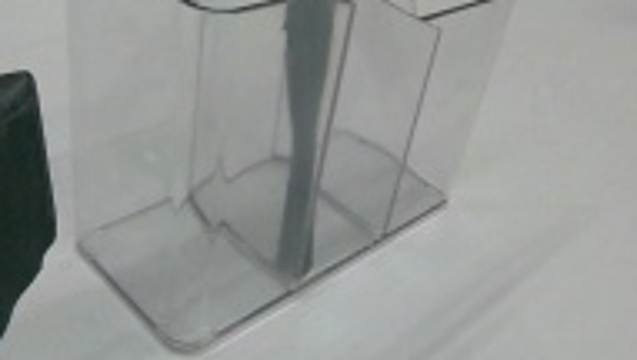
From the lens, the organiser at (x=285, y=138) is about 178mm away.
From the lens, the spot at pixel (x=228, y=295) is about 199mm away.
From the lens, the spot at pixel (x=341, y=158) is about 203mm away.
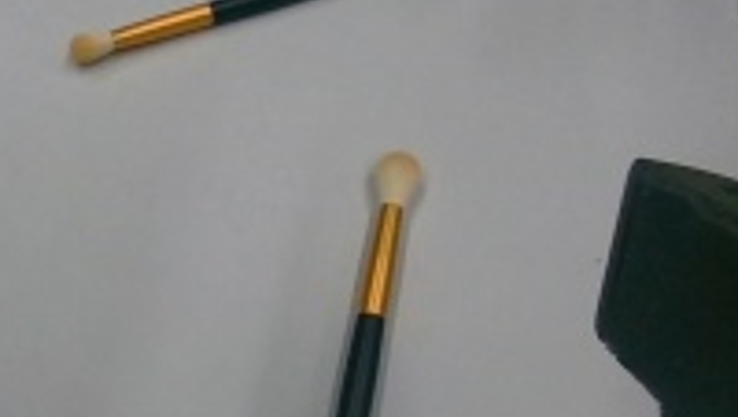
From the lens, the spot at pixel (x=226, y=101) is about 250mm away.
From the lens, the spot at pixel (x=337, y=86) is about 260mm away.
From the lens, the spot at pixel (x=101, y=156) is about 231mm away.
